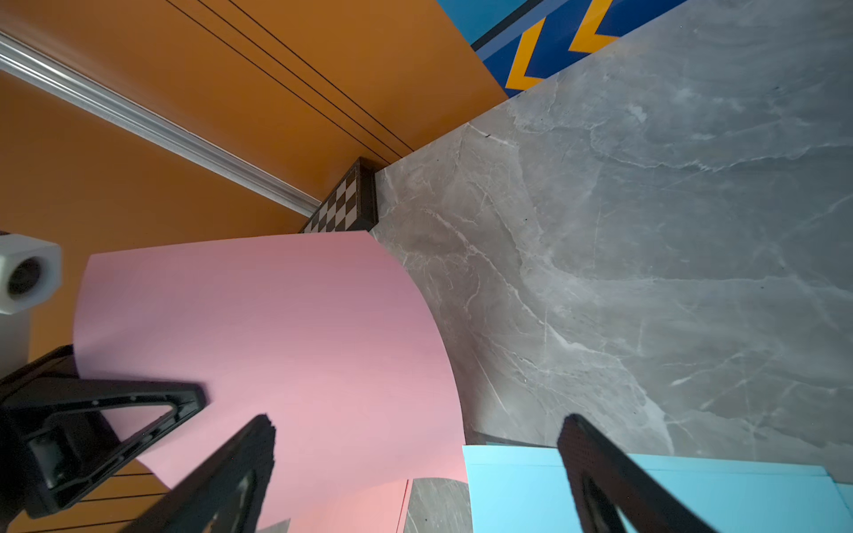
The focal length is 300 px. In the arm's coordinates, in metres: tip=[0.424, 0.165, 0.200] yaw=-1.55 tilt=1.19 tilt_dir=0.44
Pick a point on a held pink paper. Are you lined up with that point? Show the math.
Held pink paper: pixel (276, 323)
Spot straight below the gripper: (612, 445)
Error right in the image ≈ -0.134 m
Error up in the image ≈ 0.067 m
Image right, in the arm's axes = (cos(yaw), sin(yaw)) = (cos(-1.55), sin(-1.55)) = (0.021, -1.000)
Image up, in the arm's axes = (-sin(yaw), cos(yaw)) = (1.000, 0.021)
Move = error right × image right + error up × image up = -0.134 × (0.021, -1.000) + 0.067 × (1.000, 0.021) = (0.064, 0.135) m
New position = tip + move = (0.424, 0.165) + (0.064, 0.135) = (0.488, 0.300) m
Distance to move = √(0.064² + 0.135²) = 0.149 m
Lined up (within 0.02 m)? 0.149 ≥ 0.02, so no
